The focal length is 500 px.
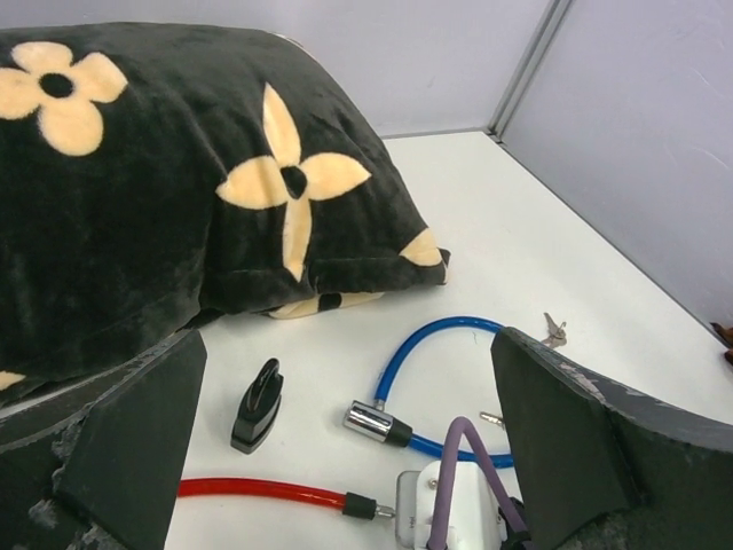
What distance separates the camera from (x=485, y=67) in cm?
89.9

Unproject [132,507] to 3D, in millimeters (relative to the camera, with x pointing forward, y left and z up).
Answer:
(97, 47, -46)

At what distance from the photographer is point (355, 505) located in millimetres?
392

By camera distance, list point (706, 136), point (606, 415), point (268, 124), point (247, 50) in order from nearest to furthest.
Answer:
point (606, 415) → point (268, 124) → point (247, 50) → point (706, 136)

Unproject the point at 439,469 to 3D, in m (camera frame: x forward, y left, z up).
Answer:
(0.245, -0.036, -0.096)

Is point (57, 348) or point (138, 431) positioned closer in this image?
point (138, 431)

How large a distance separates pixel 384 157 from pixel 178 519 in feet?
1.24

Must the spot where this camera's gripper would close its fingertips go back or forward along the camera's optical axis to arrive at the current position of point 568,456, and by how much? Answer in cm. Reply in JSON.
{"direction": "back", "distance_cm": 5.1}

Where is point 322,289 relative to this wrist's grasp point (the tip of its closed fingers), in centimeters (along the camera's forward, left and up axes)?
(35.3, 4.0, 0.5)

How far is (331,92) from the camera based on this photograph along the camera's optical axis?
0.52 m

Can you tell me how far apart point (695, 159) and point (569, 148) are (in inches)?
8.39

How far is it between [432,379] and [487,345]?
94 mm

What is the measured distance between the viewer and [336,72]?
739 mm

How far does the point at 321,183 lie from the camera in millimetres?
462

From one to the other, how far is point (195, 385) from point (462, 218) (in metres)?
0.64

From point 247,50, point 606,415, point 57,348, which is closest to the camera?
point 606,415

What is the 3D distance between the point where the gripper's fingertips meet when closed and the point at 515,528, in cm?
21.0

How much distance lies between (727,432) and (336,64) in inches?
29.20

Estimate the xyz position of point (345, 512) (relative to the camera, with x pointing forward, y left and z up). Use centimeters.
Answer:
(39.1, 1.7, -18.9)

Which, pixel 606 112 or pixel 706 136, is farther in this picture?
pixel 606 112

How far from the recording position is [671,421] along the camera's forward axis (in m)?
0.08

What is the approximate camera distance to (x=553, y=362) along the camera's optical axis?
111 millimetres

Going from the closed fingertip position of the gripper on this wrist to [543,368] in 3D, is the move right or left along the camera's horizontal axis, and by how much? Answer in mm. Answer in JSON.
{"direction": "right", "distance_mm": 44}

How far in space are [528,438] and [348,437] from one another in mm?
348

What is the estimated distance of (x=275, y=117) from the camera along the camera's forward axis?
453 millimetres

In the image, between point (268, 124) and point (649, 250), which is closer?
point (268, 124)

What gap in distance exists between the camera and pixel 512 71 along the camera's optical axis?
3.089 feet
